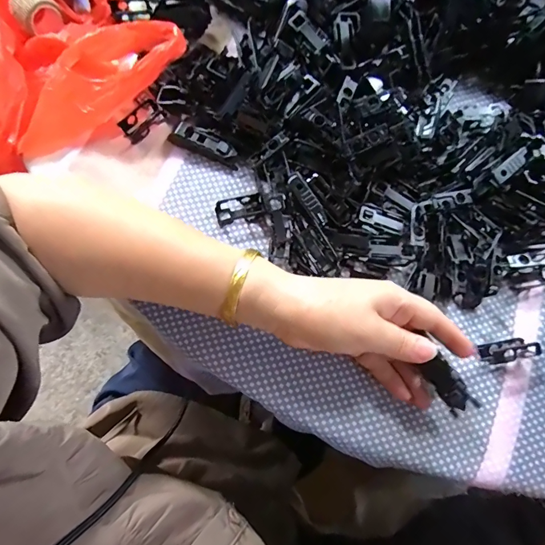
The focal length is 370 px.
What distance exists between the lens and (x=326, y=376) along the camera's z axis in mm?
271

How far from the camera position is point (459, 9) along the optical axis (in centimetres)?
33.9

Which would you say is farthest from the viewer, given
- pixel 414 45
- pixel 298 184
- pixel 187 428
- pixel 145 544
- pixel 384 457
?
pixel 187 428

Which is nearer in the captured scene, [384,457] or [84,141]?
[384,457]

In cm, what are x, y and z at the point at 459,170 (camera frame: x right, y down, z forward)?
(15.4, -8.3, 30.6)

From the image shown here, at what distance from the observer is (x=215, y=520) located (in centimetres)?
27.2

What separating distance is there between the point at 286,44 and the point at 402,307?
0.24m

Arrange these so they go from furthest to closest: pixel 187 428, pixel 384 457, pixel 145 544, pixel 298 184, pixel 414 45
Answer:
pixel 187 428 > pixel 414 45 > pixel 298 184 > pixel 384 457 > pixel 145 544

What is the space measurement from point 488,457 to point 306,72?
1.087ft

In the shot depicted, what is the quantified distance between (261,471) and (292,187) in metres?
0.36

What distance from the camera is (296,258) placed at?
0.30 metres

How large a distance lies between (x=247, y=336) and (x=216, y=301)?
52mm

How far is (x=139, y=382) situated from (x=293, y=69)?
1.403ft

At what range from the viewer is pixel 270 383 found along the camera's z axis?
0.27m

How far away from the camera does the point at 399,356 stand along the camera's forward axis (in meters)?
0.23

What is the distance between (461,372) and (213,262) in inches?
8.06

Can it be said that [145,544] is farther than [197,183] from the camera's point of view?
No

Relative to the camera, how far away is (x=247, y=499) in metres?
0.41

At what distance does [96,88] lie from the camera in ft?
1.02

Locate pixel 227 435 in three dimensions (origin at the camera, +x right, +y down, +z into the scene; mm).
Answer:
(-59, 216, 477)

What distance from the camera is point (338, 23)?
32.0cm

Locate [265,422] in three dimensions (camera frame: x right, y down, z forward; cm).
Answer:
(-0.9, 21.3, 50.8)

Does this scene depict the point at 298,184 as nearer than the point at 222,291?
No
